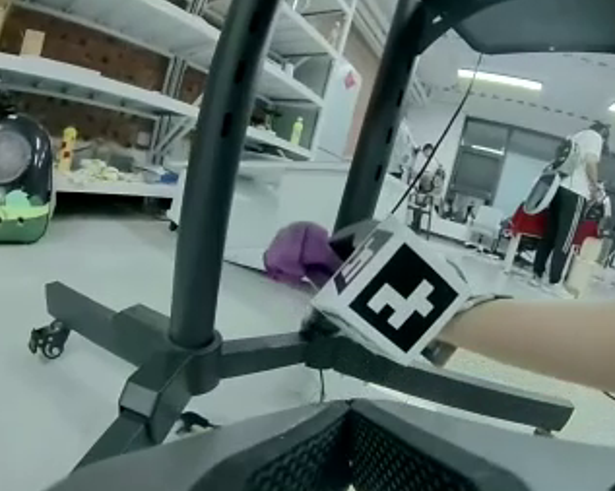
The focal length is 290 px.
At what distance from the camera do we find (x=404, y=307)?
165 millimetres

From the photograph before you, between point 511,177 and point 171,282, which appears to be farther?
point 511,177

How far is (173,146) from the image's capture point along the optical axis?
78.99 inches

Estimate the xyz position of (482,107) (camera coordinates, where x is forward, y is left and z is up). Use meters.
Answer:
(4.869, -3.349, 2.770)

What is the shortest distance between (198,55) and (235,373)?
6.891ft

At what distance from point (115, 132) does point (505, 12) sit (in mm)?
2121

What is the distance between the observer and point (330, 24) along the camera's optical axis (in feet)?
7.31

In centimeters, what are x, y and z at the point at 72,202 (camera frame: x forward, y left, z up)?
(150.7, 138.0, 25.8)

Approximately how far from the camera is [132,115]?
5.738 feet

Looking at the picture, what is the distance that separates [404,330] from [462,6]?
1.234ft

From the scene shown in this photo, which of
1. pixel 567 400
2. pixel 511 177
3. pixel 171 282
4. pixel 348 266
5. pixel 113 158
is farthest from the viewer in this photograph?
pixel 511 177

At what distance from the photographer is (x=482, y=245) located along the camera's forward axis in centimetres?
472.3

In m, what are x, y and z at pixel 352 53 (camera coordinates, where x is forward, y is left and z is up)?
(3.548, -0.544, 2.605)

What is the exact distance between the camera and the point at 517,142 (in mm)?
4690

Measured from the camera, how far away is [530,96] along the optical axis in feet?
13.16

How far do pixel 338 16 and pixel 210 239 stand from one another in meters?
2.77

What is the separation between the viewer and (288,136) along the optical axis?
2525 millimetres

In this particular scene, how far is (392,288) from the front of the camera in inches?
6.46

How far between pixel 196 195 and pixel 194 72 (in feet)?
7.30

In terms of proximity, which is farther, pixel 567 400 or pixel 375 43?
pixel 375 43

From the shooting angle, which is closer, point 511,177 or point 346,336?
point 346,336

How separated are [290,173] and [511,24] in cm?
73.8

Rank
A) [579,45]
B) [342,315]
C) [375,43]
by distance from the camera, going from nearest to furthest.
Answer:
1. [342,315]
2. [579,45]
3. [375,43]
